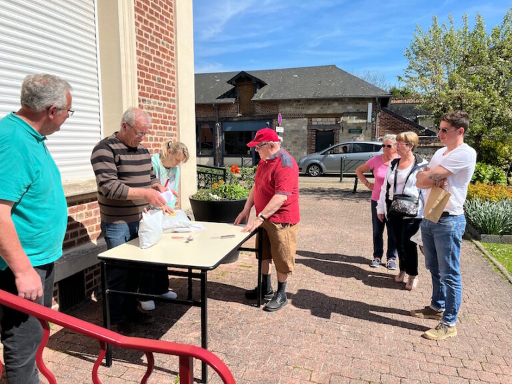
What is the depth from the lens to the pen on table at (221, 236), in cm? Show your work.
Opposite edges: (210, 237), (235, 236)
Actual size parallel to the image plane ≈ 23.2 cm
Size in pixels = √((235 - 210)² + (237 - 236)²) = 25 px
Focal length ≈ 360 px
Depth = focal length · actual size / size in pixels = 360 · 23.2 / 25 = 334.1 cm
